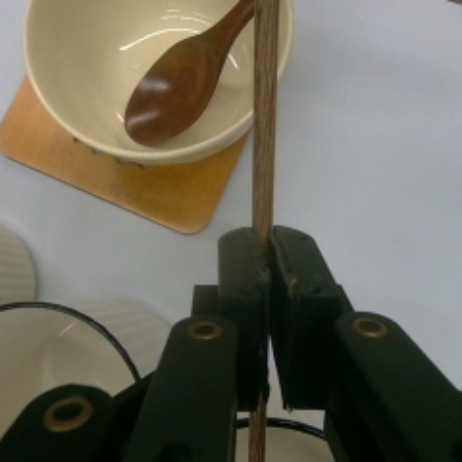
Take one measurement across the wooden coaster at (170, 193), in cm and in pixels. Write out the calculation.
Real size ≈ 14.0 cm
Edge pixels: (0, 127), (223, 188)
Apparent size = √((223 − 0)² + (188 − 127)²) = 231 px
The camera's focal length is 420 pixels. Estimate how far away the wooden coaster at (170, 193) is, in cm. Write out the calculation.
Distance from the camera = focal length × real size ÷ apparent size = 420 × 14.0 ÷ 231 = 25.5 cm
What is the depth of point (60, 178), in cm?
24.5
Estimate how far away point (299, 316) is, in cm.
7.8
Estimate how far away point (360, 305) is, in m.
0.23
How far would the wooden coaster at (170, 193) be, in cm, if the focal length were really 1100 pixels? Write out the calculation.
Distance from the camera = focal length × real size ÷ apparent size = 1100 × 14.0 ÷ 231 = 66.7 cm
